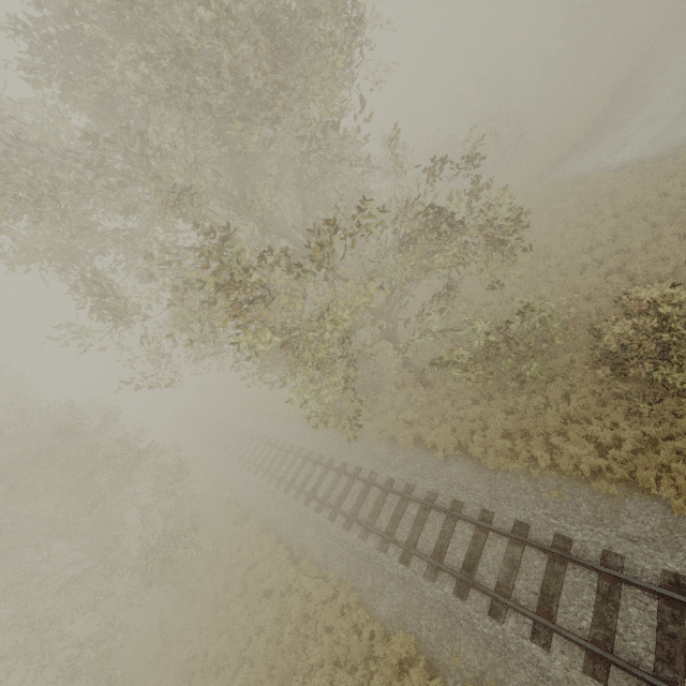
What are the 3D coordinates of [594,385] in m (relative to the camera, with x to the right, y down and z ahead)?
(8.17, 1.38, 11.15)

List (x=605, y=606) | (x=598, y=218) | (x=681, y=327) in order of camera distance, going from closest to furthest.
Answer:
(x=605, y=606) < (x=681, y=327) < (x=598, y=218)

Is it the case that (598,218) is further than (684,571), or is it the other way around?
(598,218)

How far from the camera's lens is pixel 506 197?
11125 mm

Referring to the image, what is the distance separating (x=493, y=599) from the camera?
28.8 ft

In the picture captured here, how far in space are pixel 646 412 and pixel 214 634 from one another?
18.2m

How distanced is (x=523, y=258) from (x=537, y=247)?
118 centimetres

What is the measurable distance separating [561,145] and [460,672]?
31758mm

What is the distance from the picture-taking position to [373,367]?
61.1ft

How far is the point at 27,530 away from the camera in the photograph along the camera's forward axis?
17.1 m

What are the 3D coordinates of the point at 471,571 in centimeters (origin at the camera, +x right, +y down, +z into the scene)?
(357, 637, 955)

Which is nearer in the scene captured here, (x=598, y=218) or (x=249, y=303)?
(x=249, y=303)

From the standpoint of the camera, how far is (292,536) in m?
15.5

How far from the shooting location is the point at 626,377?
10.8 meters

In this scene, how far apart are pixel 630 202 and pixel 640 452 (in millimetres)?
13469

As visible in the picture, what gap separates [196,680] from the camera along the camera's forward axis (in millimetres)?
13609

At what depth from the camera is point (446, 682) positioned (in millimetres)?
8617

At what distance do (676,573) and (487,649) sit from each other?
177 inches

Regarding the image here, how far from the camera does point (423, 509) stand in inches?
465

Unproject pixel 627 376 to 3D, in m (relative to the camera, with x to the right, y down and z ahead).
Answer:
(8.13, 0.97, 9.80)

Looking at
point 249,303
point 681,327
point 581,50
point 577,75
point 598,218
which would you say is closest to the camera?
point 249,303
